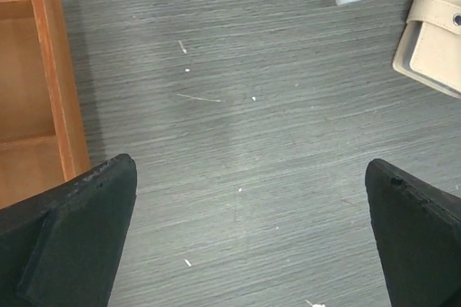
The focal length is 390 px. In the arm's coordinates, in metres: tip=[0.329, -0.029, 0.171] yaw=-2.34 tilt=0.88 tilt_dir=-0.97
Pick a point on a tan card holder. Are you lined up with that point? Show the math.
Tan card holder: at (457, 6)
Spot straight below the gripper: (204, 135)
Gap right in the picture ≈ 0.202 m
Gap up in the picture ≈ 0.104 m
Picture right, in the arm's axes = (cos(yaw), sin(yaw)) = (cos(-2.34), sin(-2.34)) = (-0.696, -0.718)
Picture up, in the arm's axes = (-sin(yaw), cos(yaw)) = (0.718, -0.696)
Move = gap right × picture right + gap up × picture up = 0.202 × (-0.696, -0.718) + 0.104 × (0.718, -0.696) = (-0.066, -0.217) m
New position = tip + move = (0.329, -0.029) + (-0.066, -0.217) = (0.263, -0.246) m
Distance to move = √((-0.066)² + (-0.217)²) = 0.227 m
Lined up (within 0.02 m)? 0.227 ≥ 0.02, so no
